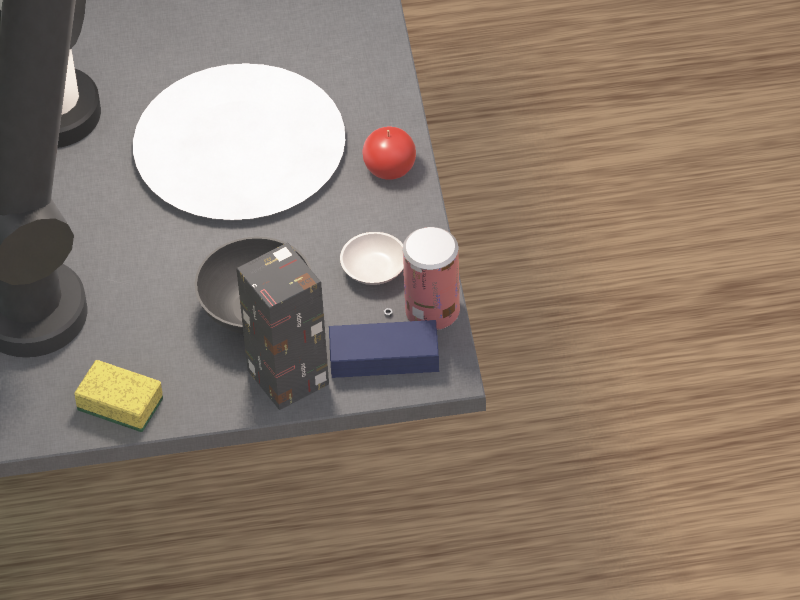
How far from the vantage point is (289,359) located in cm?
355.5

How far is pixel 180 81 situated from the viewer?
155.27 inches

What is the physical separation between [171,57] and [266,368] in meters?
0.59

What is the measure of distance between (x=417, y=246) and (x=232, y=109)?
1.420 feet

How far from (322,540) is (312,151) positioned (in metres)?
0.68

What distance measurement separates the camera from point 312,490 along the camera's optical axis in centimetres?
434.6

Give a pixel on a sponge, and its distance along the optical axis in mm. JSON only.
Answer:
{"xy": [118, 395], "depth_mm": 3592}

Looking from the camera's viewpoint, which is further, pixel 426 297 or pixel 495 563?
pixel 495 563

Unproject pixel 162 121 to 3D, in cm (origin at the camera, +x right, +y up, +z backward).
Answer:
(-30.4, 22.8, -390.4)

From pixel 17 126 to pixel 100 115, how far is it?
496 millimetres

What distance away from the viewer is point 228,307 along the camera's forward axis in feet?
12.17

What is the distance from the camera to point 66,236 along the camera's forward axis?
3.56 metres

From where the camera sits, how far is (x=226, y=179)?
151.42 inches

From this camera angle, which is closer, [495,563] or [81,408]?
[81,408]

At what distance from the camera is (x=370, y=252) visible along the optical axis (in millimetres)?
3760

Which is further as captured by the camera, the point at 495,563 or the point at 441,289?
the point at 495,563

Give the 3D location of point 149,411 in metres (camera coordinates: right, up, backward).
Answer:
(-0.295, -0.131, -3.598)

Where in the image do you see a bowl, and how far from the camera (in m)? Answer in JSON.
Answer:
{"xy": [372, 258], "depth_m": 3.755}

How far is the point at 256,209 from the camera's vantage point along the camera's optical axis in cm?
380.0
